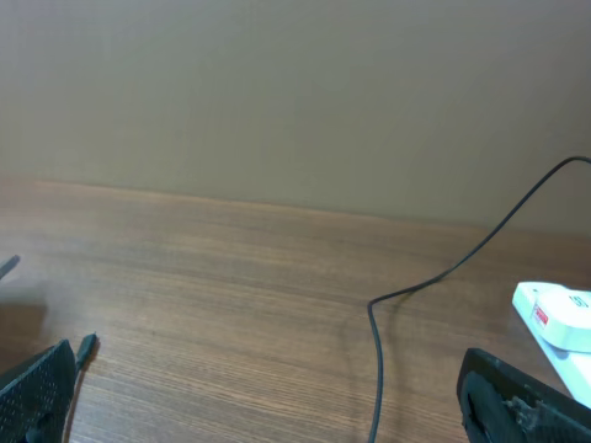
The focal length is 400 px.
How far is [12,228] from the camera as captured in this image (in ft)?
1.81

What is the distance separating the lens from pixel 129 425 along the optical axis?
0.916 ft

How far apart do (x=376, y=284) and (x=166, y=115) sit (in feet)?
1.38

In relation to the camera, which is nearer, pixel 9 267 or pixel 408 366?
pixel 408 366

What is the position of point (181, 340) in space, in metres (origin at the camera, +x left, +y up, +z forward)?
(0.105, -0.109, 0.360)

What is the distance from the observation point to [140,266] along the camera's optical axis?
0.47 meters

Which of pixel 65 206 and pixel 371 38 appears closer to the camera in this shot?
pixel 371 38

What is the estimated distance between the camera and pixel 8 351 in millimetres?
337

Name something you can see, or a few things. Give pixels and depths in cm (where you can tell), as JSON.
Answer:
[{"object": "cable", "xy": [378, 358]}, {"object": "socket", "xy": [579, 323], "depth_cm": 32.5}]

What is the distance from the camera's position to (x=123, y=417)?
0.28 meters

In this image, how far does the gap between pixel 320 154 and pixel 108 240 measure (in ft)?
1.07

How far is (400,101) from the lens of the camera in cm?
55.2

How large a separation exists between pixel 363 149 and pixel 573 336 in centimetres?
34.9

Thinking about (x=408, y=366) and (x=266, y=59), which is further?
(x=266, y=59)

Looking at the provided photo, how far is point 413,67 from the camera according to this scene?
1.739ft

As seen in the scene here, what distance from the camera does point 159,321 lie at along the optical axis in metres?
0.38

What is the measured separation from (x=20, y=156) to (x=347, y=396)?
0.75 meters

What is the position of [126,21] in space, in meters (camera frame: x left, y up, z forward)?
(0.252, 0.299, 0.574)
